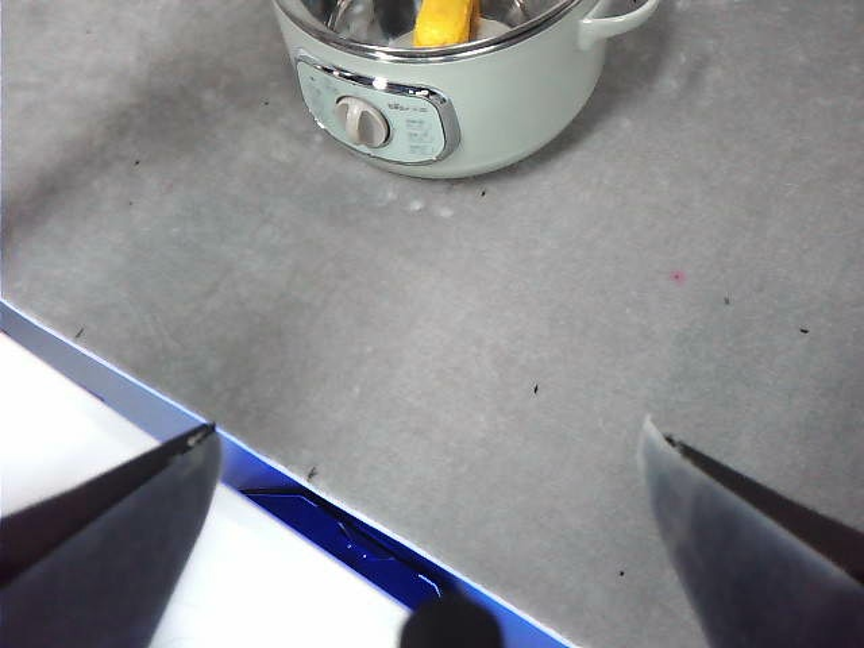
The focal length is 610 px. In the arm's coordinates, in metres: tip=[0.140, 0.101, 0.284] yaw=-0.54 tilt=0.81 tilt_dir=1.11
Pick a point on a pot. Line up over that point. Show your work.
Pot: at (500, 123)
Where the gripper would land: (472, 545)
Error right in the image ≈ 0.023 m
Error up in the image ≈ 0.265 m
Image right, in the arm's axes = (cos(yaw), sin(yaw)) = (cos(-0.54), sin(-0.54)) = (0.858, -0.514)
Image up, in the arm's axes = (-sin(yaw), cos(yaw)) = (0.514, 0.858)
Move = error right × image right + error up × image up = 0.023 × (0.858, -0.514) + 0.265 × (0.514, 0.858) = (0.156, 0.216) m
New position = tip + move = (0.140, 0.101) + (0.156, 0.216) = (0.296, 0.317) m
Length of the move = √(0.156² + 0.216²) = 0.266 m
Lined up before the move (within 0.02 m)? 0.266 ≥ 0.02, so no
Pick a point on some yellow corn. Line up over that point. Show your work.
Yellow corn: at (446, 20)
Where the gripper would land: (472, 545)
Error right in the image ≈ -0.013 m
Error up in the image ≈ 0.345 m
Image right, in the arm's axes = (cos(yaw), sin(yaw)) = (cos(-0.54), sin(-0.54)) = (0.858, -0.514)
Image up, in the arm's axes = (-sin(yaw), cos(yaw)) = (0.514, 0.858)
Move = error right × image right + error up × image up = -0.013 × (0.858, -0.514) + 0.345 × (0.514, 0.858) = (0.166, 0.303) m
New position = tip + move = (0.140, 0.101) + (0.166, 0.303) = (0.306, 0.404) m
Length of the move = √(0.166² + 0.303²) = 0.345 m
Lined up before the move (within 0.02 m)? 0.345 ≥ 0.02, so no
